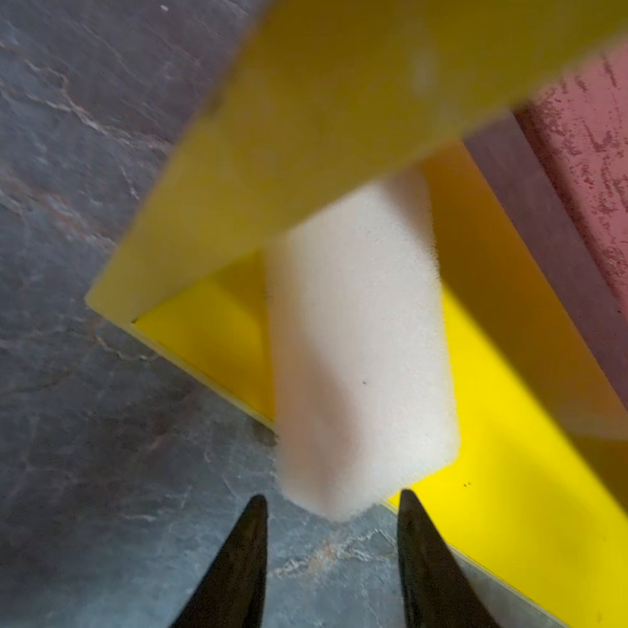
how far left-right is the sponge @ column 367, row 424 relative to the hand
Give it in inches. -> Something like 0.5 in to the right.
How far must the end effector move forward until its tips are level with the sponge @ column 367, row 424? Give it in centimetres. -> 2.4 cm more.
